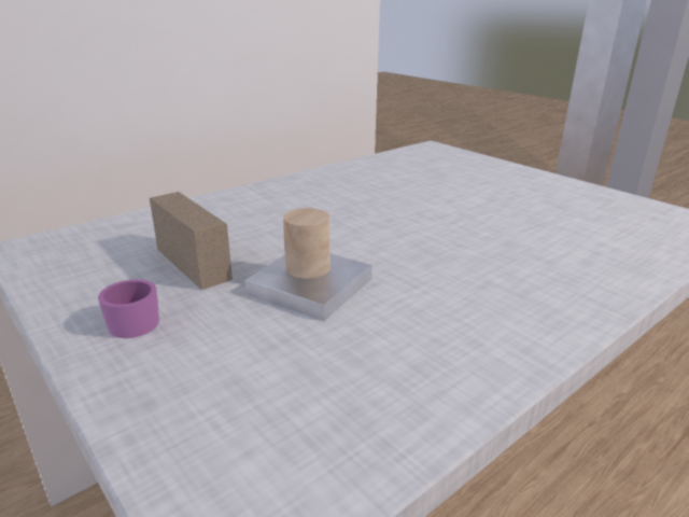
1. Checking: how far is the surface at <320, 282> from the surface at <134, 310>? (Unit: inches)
6.9
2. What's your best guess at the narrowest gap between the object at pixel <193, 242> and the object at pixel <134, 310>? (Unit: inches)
2.2
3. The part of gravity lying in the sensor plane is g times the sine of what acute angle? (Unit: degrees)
63
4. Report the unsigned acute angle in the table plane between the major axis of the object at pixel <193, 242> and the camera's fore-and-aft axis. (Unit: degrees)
39
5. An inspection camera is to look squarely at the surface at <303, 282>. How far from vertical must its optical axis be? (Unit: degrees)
2
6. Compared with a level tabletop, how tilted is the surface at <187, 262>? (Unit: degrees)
90
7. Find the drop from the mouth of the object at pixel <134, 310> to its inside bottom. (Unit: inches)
1.0
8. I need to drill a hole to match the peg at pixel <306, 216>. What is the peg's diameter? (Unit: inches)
1.9
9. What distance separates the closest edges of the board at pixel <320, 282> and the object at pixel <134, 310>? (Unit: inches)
3.4
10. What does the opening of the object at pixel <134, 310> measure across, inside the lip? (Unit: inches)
1.6
